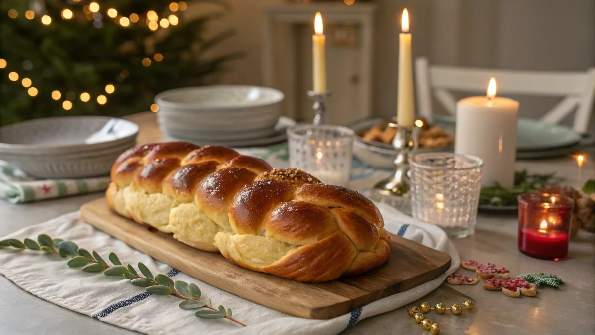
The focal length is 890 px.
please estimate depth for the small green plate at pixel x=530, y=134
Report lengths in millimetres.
Maybe 1545 millimetres.
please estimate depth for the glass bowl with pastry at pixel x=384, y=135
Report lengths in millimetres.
Maybe 1461 millimetres.
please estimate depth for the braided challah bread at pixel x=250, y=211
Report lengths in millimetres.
Maybe 1029 millimetres.
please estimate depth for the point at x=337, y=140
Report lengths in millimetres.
Maybe 1298 millimetres.
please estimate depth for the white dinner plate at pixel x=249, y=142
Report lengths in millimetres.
Maybe 1493 millimetres.
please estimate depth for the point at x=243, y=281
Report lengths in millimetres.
Maybe 1014 millimetres.
